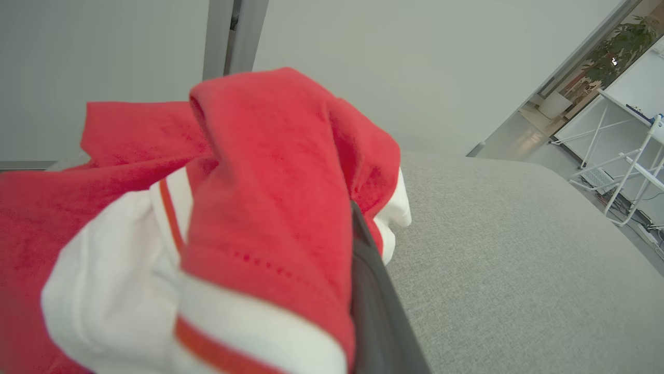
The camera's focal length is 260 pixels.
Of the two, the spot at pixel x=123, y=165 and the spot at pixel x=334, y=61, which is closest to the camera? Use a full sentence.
Measured from the camera, the closer of the spot at pixel x=123, y=165 and the spot at pixel x=334, y=61 is the spot at pixel x=123, y=165.
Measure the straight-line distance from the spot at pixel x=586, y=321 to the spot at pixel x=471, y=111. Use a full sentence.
The direct distance between the spot at pixel x=586, y=321 and the spot at pixel x=471, y=111 works out to 28.2 inches.
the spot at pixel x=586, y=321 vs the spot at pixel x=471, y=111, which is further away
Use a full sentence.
When the spot at pixel x=586, y=321 and the spot at pixel x=471, y=111 are compared by camera distance, the farther is the spot at pixel x=471, y=111.
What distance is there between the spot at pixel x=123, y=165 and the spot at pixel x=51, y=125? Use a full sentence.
The distance from the spot at pixel x=123, y=165 to the spot at pixel x=51, y=125 is 17.7 inches.
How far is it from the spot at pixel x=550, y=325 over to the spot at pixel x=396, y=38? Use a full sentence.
A string stretched from the spot at pixel x=550, y=325 to the spot at pixel x=396, y=38 would measure 20.9 inches.
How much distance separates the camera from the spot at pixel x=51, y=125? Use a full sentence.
From where the picture was taken, the spot at pixel x=51, y=125 is about 15.5 inches away.
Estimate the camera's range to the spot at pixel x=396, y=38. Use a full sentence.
The z-distance from the camera to the spot at pixel x=396, y=38 is 20.6 inches.
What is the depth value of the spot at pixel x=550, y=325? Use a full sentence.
The spot at pixel x=550, y=325 sits 9.1 inches from the camera.
